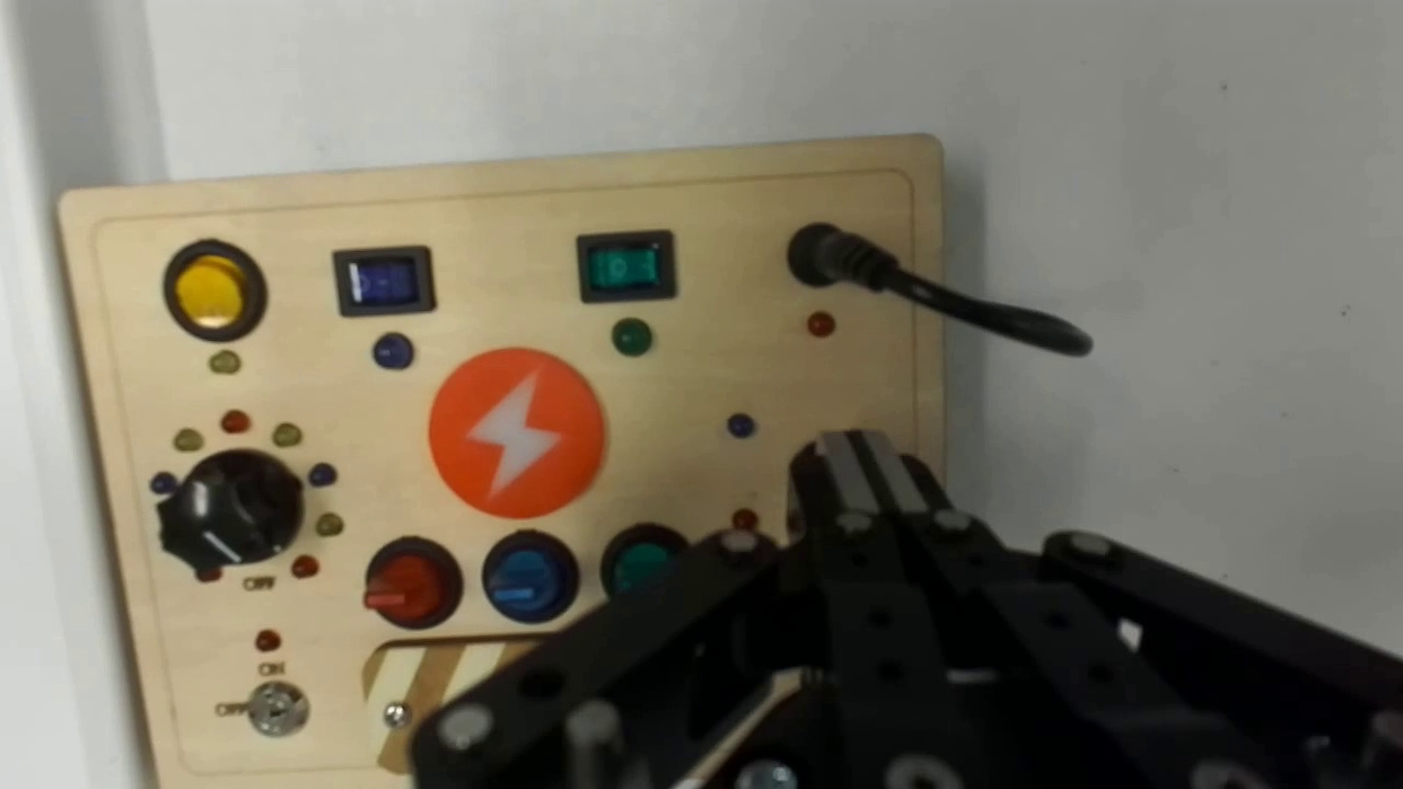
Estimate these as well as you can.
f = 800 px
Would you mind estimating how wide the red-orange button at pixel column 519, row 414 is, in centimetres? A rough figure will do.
Maybe 4 cm.
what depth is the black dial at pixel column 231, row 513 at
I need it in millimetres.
Its depth is about 183 mm.
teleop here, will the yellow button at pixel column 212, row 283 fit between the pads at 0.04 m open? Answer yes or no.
Yes.
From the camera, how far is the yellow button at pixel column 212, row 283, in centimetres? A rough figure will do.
It's about 19 cm away.
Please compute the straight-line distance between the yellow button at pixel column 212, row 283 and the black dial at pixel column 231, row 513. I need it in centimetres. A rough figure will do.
It's about 5 cm.
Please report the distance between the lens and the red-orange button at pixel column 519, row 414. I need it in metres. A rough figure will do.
Looks like 0.19 m.
